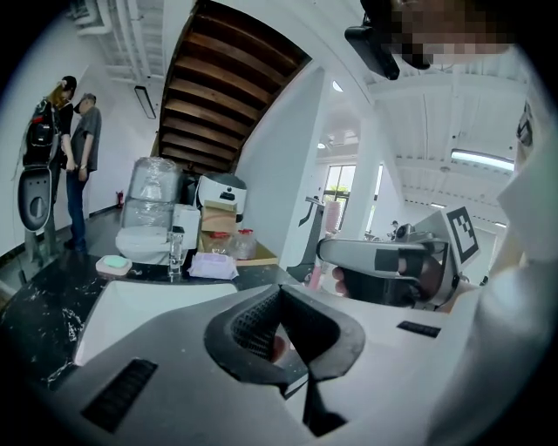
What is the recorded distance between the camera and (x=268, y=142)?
1527 mm

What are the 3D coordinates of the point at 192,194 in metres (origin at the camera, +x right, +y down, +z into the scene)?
(-1.384, -0.428, 1.865)

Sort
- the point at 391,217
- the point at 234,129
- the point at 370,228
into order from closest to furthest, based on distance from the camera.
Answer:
the point at 234,129, the point at 391,217, the point at 370,228

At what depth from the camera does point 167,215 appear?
3.731 feet

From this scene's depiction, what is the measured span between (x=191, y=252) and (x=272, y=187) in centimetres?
98.4

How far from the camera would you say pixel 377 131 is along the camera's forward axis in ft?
4.207

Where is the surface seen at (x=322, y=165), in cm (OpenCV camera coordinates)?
(216.2, -282.5, 611.9)

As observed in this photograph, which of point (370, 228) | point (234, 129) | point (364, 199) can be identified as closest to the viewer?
point (364, 199)

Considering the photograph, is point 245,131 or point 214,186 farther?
point 245,131

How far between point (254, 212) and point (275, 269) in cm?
94.9

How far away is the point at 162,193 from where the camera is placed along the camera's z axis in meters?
1.062

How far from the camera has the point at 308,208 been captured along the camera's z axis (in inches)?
57.16

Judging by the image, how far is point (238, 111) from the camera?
1.356m

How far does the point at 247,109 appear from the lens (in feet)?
4.599

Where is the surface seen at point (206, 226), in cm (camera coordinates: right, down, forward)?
(-63.7, 4.1, 107.0)

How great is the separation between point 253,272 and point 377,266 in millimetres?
573

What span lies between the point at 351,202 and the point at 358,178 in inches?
12.78

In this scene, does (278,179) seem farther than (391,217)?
No

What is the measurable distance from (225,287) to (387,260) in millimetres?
504

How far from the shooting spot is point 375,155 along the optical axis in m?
1.301

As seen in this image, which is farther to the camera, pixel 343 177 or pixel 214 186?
pixel 343 177

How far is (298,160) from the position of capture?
1045mm

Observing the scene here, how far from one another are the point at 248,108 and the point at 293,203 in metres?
1.501
